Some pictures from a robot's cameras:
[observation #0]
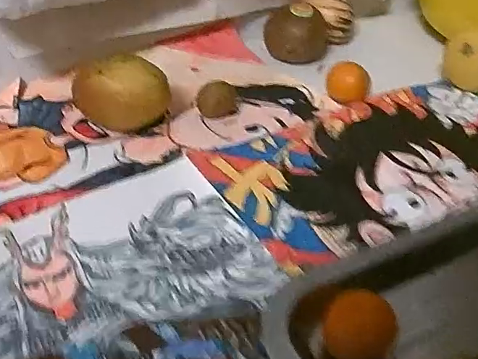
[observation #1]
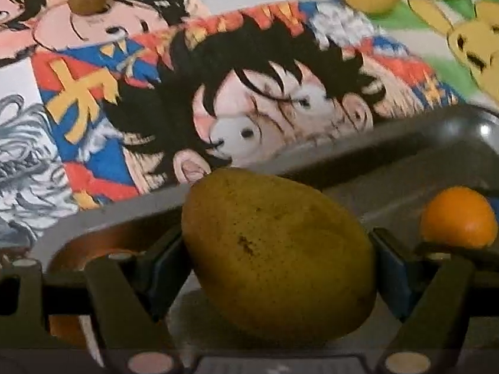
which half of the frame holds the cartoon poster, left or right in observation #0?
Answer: right
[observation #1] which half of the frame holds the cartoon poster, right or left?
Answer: left
